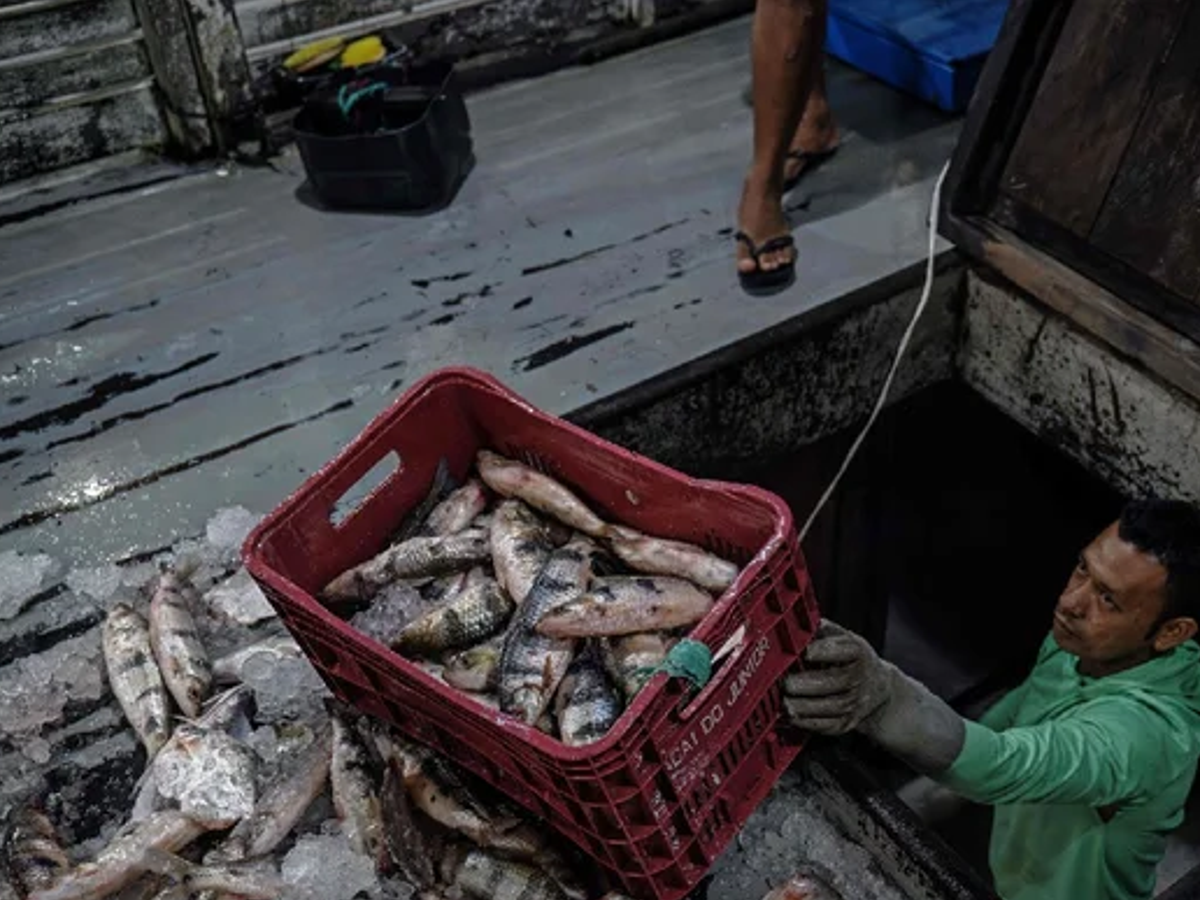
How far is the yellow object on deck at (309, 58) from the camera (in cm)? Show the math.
Endpoints: (282, 67), (344, 43)
Real size ≈ 27.8 cm
Size in the image = √((344 − 282)² + (67 − 43)²) = 66 px
Focal length ≈ 1180 px
Depth = focal length × real size ÷ size in the image = 1180 × 27.8 ÷ 66 = 497.0 cm
